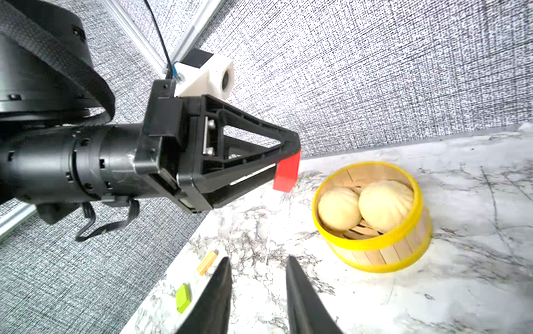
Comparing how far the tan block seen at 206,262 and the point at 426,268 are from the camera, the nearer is the point at 426,268.
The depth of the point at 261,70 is 53.7cm.
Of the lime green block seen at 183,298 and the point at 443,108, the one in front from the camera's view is the point at 443,108.
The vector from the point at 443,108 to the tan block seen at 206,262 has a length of 63.2cm.
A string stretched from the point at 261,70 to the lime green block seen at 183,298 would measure 59.4cm.
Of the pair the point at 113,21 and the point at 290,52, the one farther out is the point at 113,21.
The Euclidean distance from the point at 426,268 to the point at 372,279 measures 6.7cm.
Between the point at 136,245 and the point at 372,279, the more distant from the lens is the point at 136,245.
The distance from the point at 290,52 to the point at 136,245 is 73.9cm.
